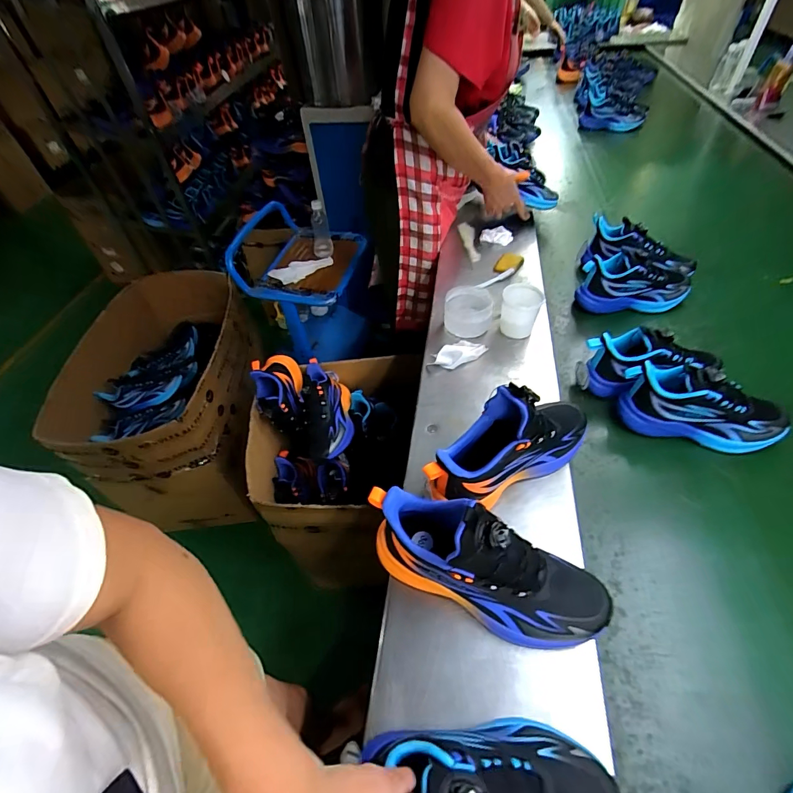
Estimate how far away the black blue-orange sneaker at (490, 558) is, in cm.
44.2
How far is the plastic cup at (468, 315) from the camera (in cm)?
79.8
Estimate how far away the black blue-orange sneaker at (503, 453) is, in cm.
53.4
